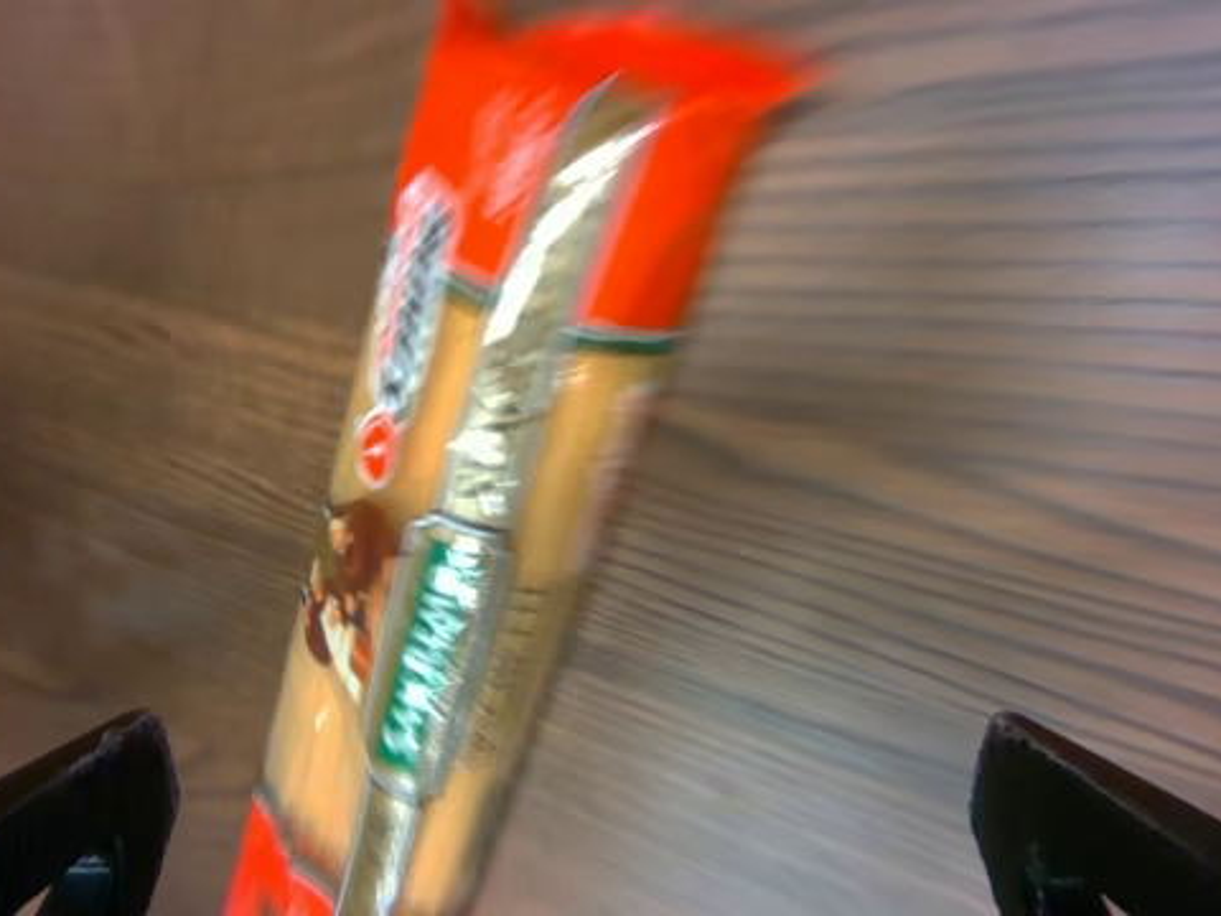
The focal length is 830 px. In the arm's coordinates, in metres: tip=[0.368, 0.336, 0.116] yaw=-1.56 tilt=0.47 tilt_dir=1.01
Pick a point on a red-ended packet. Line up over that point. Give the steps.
Red-ended packet: pixel (591, 113)
Spot straight below the gripper: (769, 513)
Gap right in the picture ≈ -0.032 m
Gap up in the picture ≈ 0.089 m
Picture right, in the arm's axes = (cos(yaw), sin(yaw)) = (cos(-1.56), sin(-1.56)) = (0.011, -1.000)
Picture up, in the arm's axes = (-sin(yaw), cos(yaw)) = (1.000, 0.011)
Move = gap right × picture right + gap up × picture up = -0.032 × (0.011, -1.000) + 0.089 × (1.000, 0.011) = (0.089, 0.033) m
New position = tip + move = (0.368, 0.336) + (0.089, 0.033) = (0.457, 0.369) m
Distance to move = √(0.089² + 0.033²) = 0.095 m
Lined up before moving (within 0.02 m)? 0.095 ≥ 0.02, so no
